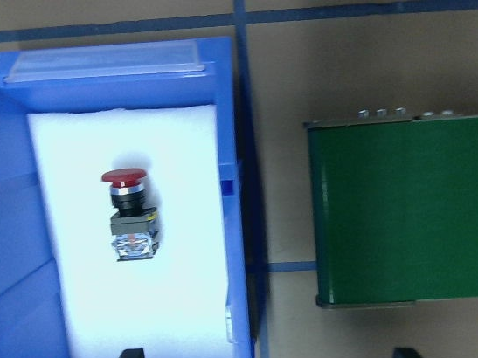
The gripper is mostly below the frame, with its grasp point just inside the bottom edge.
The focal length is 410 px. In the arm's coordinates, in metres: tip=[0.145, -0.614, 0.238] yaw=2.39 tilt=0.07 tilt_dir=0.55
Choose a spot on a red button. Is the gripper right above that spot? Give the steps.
Red button: pixel (122, 178)
Where the gripper would land: (259, 225)
Offset right in the picture ≈ -0.115 m
Offset up in the picture ≈ 0.053 m
Picture right, in the arm's axes = (cos(yaw), sin(yaw)) = (cos(2.39), sin(2.39)) = (-0.731, 0.683)
Picture up, in the arm's axes = (-sin(yaw), cos(yaw)) = (-0.683, -0.731)
Move = offset right · picture right + offset up · picture up = -0.115 · (-0.731, 0.683) + 0.053 · (-0.683, -0.731) = (0.048, -0.117) m
New position = tip + move = (0.145, -0.614) + (0.048, -0.117) = (0.193, -0.731) m
Distance to move = √(0.048² + (-0.117)²) = 0.126 m
Lined up (within 0.02 m)? 0.126 ≥ 0.02, so no
